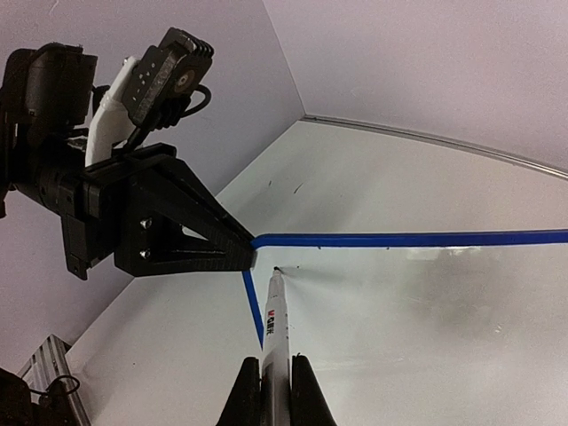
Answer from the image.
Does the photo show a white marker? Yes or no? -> yes
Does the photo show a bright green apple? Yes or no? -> no
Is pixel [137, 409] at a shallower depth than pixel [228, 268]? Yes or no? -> no
